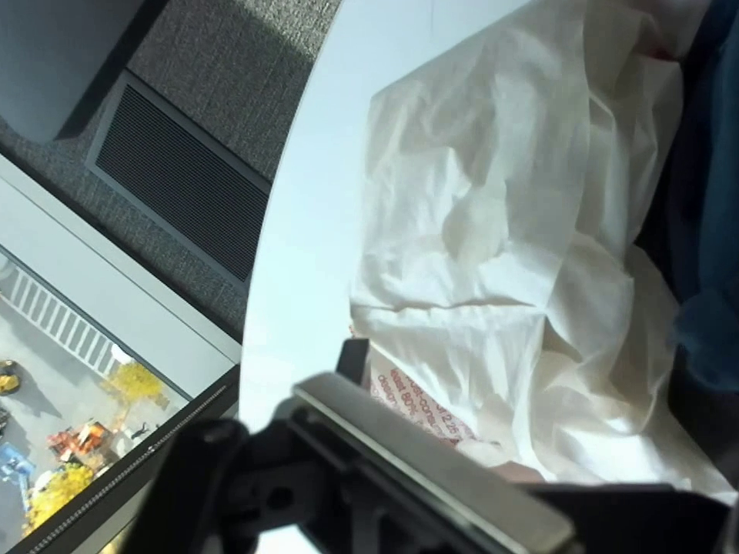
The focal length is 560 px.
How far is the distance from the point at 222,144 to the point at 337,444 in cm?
112.0

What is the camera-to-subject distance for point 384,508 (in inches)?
3.60

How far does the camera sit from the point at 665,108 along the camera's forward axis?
14.9 centimetres

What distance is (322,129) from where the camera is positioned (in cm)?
24.3

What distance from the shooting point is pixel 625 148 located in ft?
0.460

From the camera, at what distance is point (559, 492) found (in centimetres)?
9.1

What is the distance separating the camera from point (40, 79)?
0.290 m

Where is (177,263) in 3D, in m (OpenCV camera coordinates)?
(-0.423, -0.030, 1.295)

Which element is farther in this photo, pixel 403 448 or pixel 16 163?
pixel 16 163

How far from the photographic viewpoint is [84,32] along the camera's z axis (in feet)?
0.894

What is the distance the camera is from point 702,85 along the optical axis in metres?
0.151

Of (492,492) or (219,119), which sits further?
(219,119)

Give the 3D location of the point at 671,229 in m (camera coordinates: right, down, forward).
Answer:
(0.092, -0.014, 0.165)

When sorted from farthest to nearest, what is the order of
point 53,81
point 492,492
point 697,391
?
1. point 53,81
2. point 697,391
3. point 492,492

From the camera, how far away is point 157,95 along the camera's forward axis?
3.790 ft

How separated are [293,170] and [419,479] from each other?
19.0 cm

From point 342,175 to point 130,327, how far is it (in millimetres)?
1269

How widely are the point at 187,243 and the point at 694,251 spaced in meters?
1.204

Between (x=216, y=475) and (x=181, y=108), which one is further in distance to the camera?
(x=181, y=108)

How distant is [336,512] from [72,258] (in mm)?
1423

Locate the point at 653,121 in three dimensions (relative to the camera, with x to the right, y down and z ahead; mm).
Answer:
(76, -41, 145)

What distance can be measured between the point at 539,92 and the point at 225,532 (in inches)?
4.83

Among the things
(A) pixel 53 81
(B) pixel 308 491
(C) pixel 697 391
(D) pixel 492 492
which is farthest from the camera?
(A) pixel 53 81
